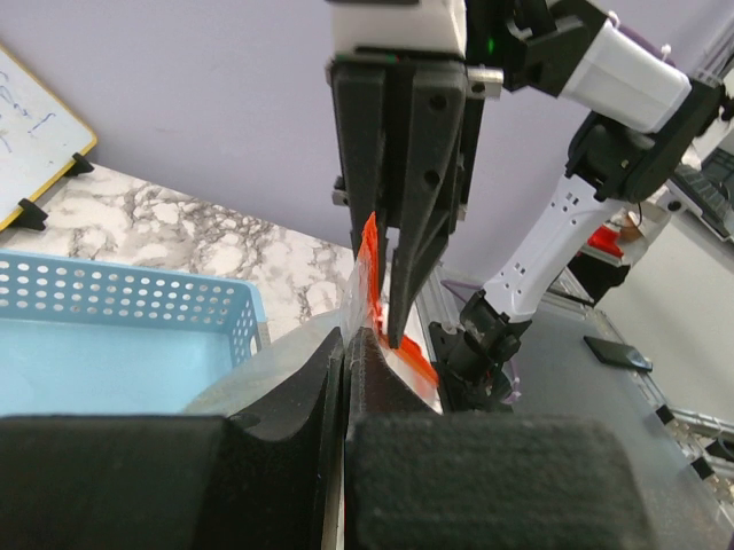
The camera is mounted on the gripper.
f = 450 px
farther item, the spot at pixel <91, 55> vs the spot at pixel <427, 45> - The spot at pixel <91, 55>
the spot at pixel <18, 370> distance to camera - 41.3 cm
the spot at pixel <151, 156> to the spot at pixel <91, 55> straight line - 16.2 cm
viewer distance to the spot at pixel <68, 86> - 67.8 cm
